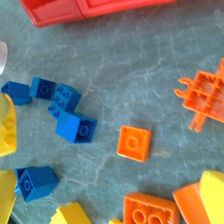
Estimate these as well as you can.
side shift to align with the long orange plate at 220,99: right: 4 inches
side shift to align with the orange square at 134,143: right: 1 inch
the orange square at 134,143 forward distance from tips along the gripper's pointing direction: 4 inches
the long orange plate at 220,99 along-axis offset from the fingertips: 3 inches
